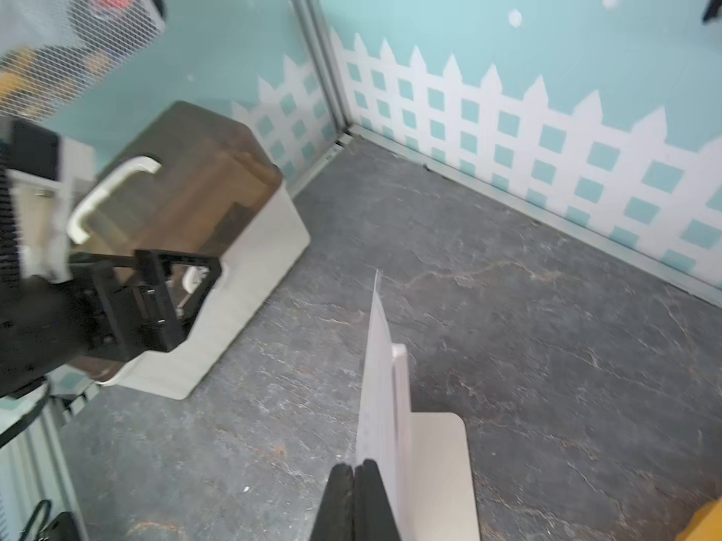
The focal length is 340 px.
<question>I need the distance from the fingertips to the white menu holder at (444, 511).</question>
<answer>32.4 cm</answer>
